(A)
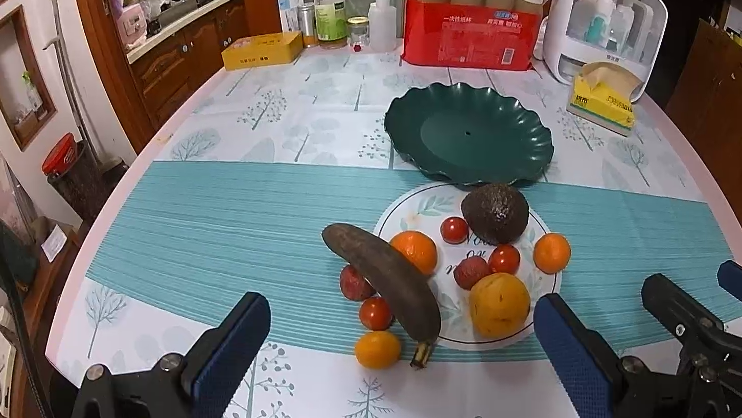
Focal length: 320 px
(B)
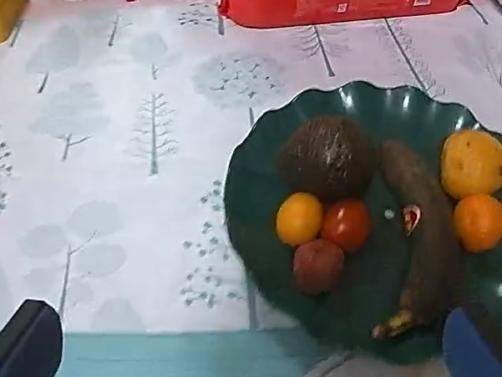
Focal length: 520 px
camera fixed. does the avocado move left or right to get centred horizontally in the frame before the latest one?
left
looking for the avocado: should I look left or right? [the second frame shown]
right
